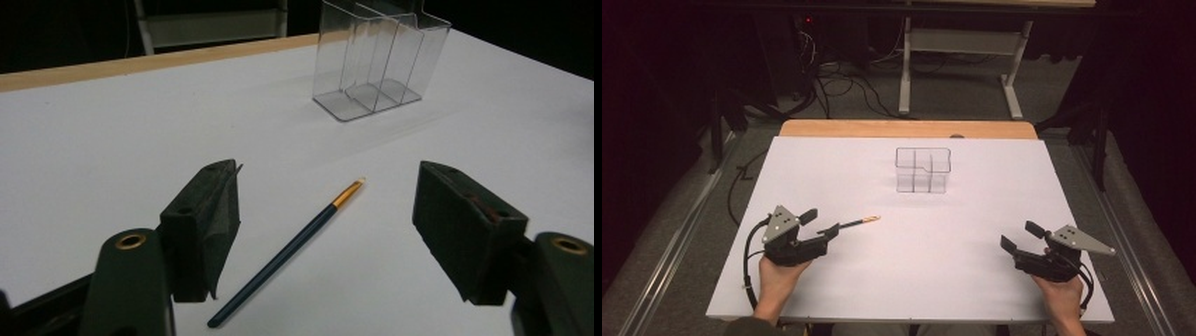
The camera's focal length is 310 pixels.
the point at (552, 228) depth beyond the point at (239, 285) - 5 centimeters.
nearer item, the paintbrush located at (287, 253) vs the organizer located at (379, 59) - The paintbrush.
Euclidean distance the paintbrush located at (287, 253) to the organizer located at (379, 59) - 20 centimeters.
front-most of the point at (128, 90), the point at (69, 13) - The point at (128, 90).
camera depth of the point at (267, 130) - 29 centimeters.
the point at (125, 123) depth estimate - 28 centimeters.
the point at (292, 116) depth from viewpoint - 32 centimeters.
est. distance the point at (292, 116) to the point at (128, 90) - 18 centimeters.
